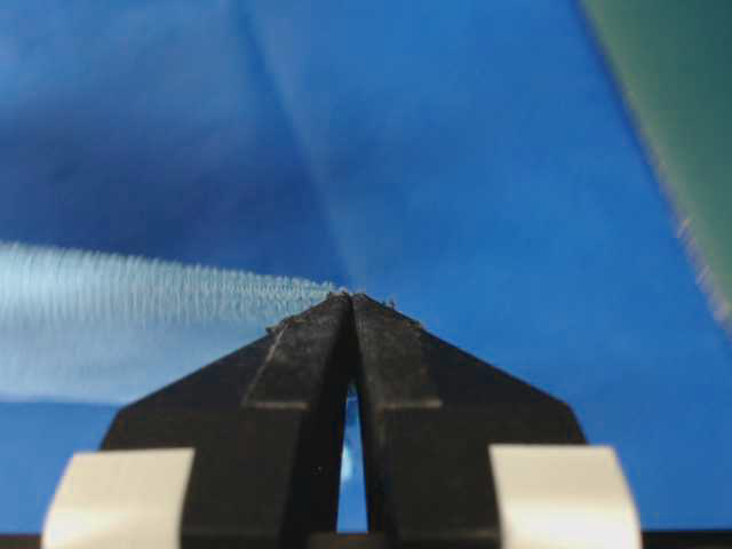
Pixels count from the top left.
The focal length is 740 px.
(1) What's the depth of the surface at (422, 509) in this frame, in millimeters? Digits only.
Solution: 70
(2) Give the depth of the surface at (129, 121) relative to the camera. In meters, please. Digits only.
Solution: 0.324
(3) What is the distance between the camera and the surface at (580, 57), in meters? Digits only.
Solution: 0.363
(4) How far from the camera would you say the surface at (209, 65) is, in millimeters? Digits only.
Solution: 334
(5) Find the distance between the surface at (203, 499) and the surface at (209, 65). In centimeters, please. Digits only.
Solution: 29.4
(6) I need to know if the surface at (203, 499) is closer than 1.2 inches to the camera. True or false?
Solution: false
